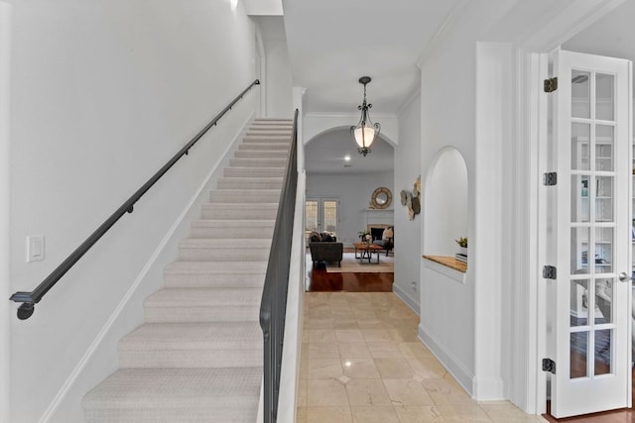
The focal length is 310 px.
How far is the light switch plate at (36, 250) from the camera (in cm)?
136.6
